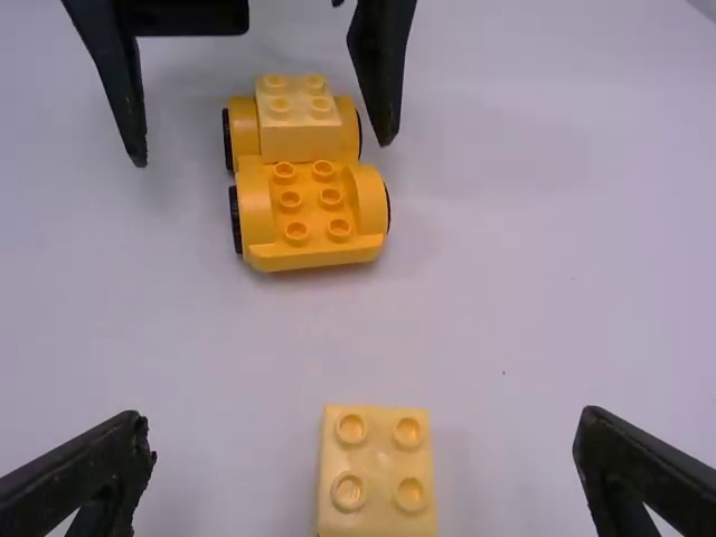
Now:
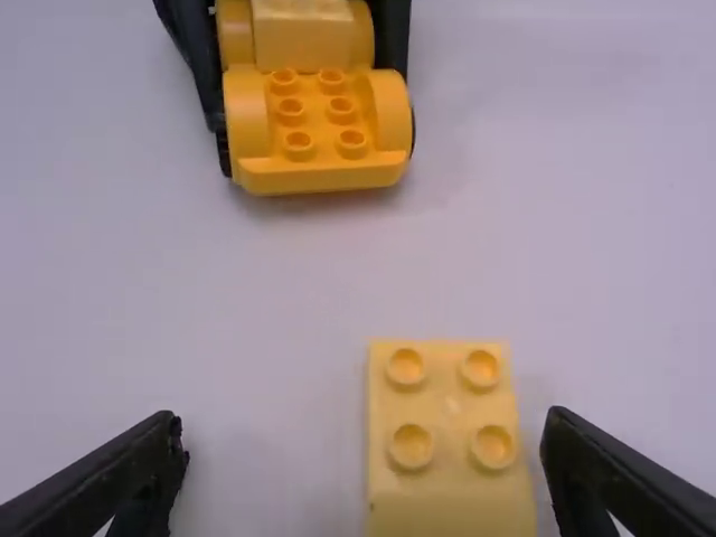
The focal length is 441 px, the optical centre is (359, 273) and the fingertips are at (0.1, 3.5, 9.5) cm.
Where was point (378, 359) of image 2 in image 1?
[331, 422]
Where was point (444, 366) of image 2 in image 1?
[380, 429]
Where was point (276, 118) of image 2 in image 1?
[278, 207]
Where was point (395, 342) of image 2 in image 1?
[345, 409]
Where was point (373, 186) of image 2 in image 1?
[355, 262]
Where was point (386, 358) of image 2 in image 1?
[337, 421]
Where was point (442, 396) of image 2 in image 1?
[377, 453]
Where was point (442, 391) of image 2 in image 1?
[377, 449]
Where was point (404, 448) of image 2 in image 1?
[344, 492]
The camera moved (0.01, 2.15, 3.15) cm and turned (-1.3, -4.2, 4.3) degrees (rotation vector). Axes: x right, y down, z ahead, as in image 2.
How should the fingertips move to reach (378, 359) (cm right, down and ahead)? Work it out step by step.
Same point in image 1: (331, 422)
Lens distortion: small
Without the rotation = (331, 422) rotated by (1.3, 4.2, -4.3) degrees = (374, 411)
Parallax in y = 411 - 359 = 52 px
Pixels from centre = 411 - 273 = 138 px
Depth = (focal length × move down - pixels from centre × move ahead) / parallax = (441 × 2.15 - 138 × 3.15) / 52 = (948.15 - 434.7) / 52 = 513.45 / 52 = 9.9 cm
Right of the camera = (x - centre x) × depth / focal length = (378 - 359) × 9.9 / 441 = 0.4 cm
Down from the camera = (y - centre y) × depth / focal length = (359 - 273) × 9.9 / 441 = 1.9 cm
From the fingertips = (right, down, depth) - fingertips = (0.4, 1.9, 9.9) - (0.1, 3.5, 9.5) = (0.3, -1.6, 0.4) cm
Between the fingers? maybe
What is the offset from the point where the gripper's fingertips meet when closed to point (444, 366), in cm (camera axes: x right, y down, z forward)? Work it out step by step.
Same point in image 1: (380, 429)
Lens distortion: small
Without the rotation = (380, 429) rotated by (1.3, 4.2, -4.3) degrees = (424, 416)
Parallax in y = 416 - 366 = 50 px
Pixels from centre = 416 - 273 = 143 px
Depth = (focal length × move down - pixels from centre × move ahead) / parallax = (441 × 2.15 - 143 × 3.15) / 50 = (948.15 - 450.45) / 50 = 497.7 / 50 = 10.0 cm
Right of the camera = (x - centre x) × depth / focal length = (444 - 359) × 10.0 / 441 = 1.9 cm
Down from the camera = (y - centre y) × depth / focal length = (366 - 273) × 10.0 / 441 = 2.1 cm
From the fingertips = (right, down, depth) - fingertips = (1.9, 2.1, 10.0) - (0.1, 3.5, 9.5) = (1.8, -1.4, 0.5) cm
Between the fingers? maybe
